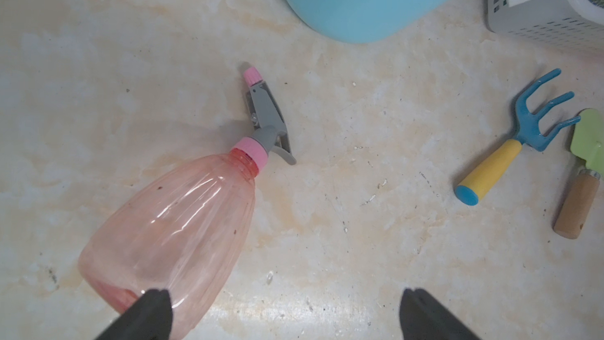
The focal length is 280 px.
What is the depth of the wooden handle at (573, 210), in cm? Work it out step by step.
Actual span ≈ 8.5 cm
Edge pixels: (563, 237), (590, 173)
Span in pixels = √((590 − 563)² + (237 − 173)²) = 69 px
Depth = focal length × actual span ÷ span in pixels = 280 × 8.5 ÷ 69 = 34.5 cm
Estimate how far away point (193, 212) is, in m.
0.184
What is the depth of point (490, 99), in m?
0.340
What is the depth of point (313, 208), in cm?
26.8
